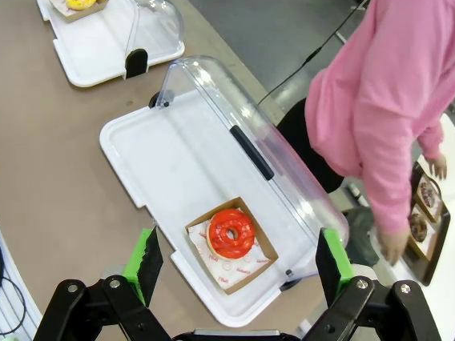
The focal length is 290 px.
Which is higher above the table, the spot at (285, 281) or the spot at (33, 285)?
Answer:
spot at (285, 281)
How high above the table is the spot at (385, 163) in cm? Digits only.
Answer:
23.0
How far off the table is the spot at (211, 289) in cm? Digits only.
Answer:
1.7
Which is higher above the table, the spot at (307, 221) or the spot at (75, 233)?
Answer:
spot at (307, 221)
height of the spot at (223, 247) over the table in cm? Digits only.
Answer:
3.9
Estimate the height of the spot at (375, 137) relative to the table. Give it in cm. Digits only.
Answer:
24.8
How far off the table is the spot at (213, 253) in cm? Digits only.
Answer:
1.9
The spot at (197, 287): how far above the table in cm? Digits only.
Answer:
2.6
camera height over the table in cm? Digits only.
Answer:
52.3
